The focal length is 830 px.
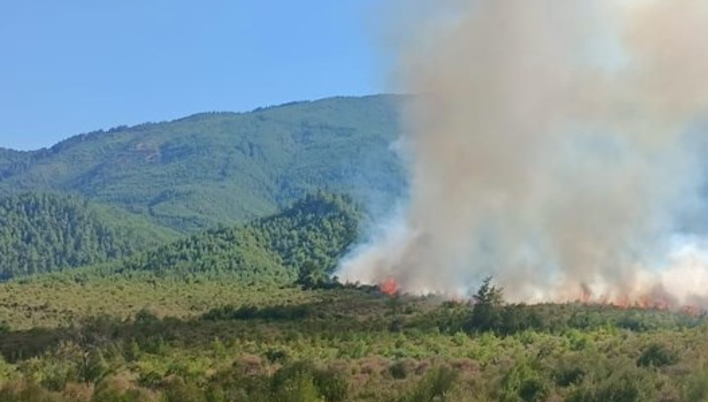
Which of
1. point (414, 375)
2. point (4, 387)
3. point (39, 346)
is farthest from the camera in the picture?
point (39, 346)

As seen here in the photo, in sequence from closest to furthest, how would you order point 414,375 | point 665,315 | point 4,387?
point 4,387 → point 414,375 → point 665,315

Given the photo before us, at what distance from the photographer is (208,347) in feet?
168

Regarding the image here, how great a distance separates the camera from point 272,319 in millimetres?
70447

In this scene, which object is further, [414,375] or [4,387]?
[414,375]

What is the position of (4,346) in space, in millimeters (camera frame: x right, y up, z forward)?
(-20980, -8731, 53368)

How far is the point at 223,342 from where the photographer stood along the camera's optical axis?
5437 centimetres

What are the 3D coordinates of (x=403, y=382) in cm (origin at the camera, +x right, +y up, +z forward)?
(198, -685, 3180)

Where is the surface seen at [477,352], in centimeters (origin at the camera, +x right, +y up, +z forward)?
(698, -842, 4605)

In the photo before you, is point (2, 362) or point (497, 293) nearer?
point (2, 362)

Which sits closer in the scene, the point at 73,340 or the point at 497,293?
the point at 73,340

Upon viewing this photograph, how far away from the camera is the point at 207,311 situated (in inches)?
3126

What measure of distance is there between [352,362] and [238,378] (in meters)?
12.7

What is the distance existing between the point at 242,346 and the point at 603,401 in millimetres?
30425

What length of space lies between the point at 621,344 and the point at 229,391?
24.3 metres

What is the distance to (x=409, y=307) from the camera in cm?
7819

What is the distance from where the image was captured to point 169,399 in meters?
26.4

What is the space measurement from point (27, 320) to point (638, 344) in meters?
54.0

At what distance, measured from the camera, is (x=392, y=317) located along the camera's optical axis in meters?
70.1

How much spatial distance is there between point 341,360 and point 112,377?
12798 millimetres

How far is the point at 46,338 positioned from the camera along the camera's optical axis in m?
56.5

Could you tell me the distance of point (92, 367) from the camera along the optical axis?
38.5 meters

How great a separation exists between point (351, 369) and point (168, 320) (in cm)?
3291
